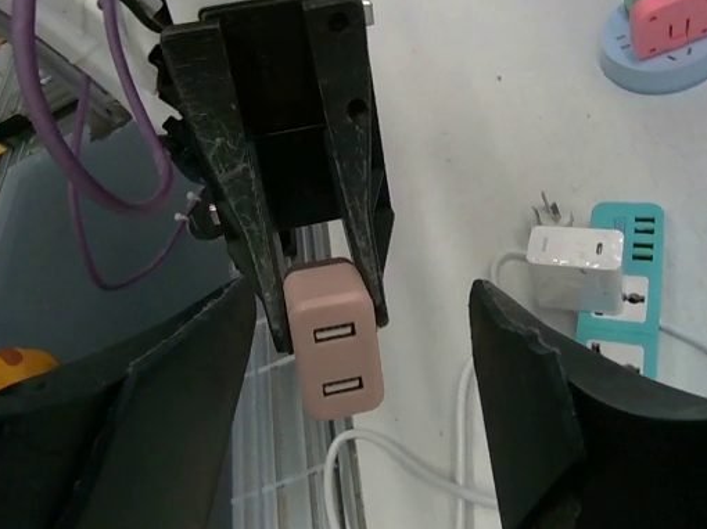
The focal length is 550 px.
Query: Is pulling the pink USB charger plug @ [678, 14] to the left in the photo a way to move it away from the pinkish-brown USB adapter @ [330, 305]?
Result: No
Query: Printing this photo line by line beginning at the top, would the pink USB charger plug @ [678, 14] start printing later than the white charger @ [575, 262]?
Result: No
Query: Which way should the gripper drift, right or left, to steer clear of the pink USB charger plug @ [678, 14]?
Result: Left
Query: Hit the white charger @ [575, 262] from its right side, as seen in the image: would it move toward the picture's middle?
Result: Yes
Query: Which direction, right or left as seen by the camera, moves the pinkish-brown USB adapter @ [330, 305] horizontally farther from the white charger @ [575, 262]?
Result: Left
Query: To get the pink USB charger plug @ [678, 14] sharp after focusing on the pinkish-brown USB adapter @ [330, 305], would the focus have to move closer in?
Result: No
